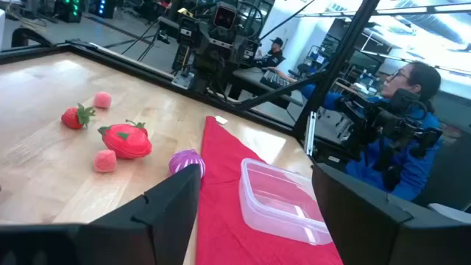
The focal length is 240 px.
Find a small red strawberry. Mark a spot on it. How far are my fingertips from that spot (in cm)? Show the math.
Where the fingertips would meet: at (259, 176), depth ≈ 11.0 cm
Small red strawberry: at (76, 116), depth ≈ 35.7 cm
Ahead = object depth - fingertip depth = 35.7 - 11.0 = 24.7 cm
Right of the fingertips ≈ -25.4 cm
Down from the fingertips ≈ -4.6 cm
Total distance = √(ahead² + right² + down²) = √(24.7² + (-25.4)² + (-4.6)²) = 35.7 cm
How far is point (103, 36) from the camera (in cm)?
364.4
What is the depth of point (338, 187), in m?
0.08
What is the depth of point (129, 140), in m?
0.34
